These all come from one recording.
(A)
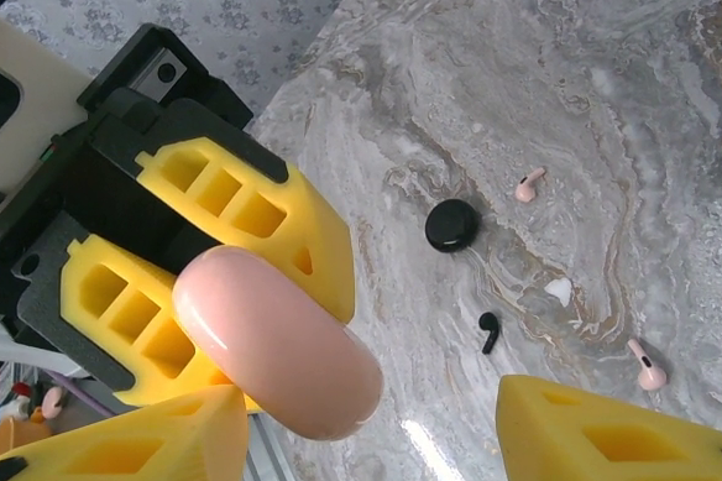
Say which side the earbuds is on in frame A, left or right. Right.
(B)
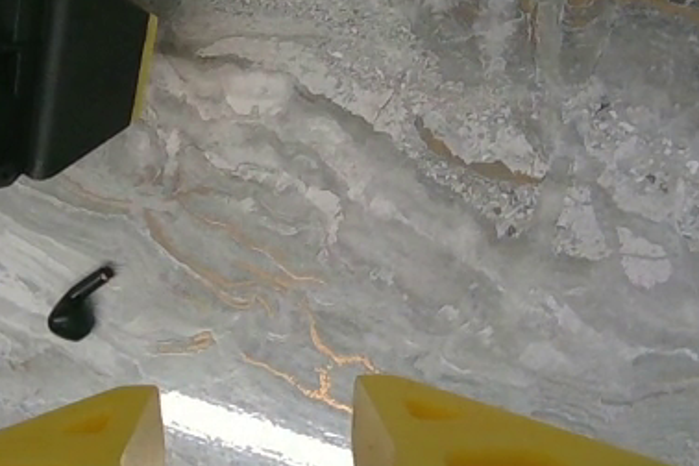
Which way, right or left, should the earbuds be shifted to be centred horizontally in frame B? Right.
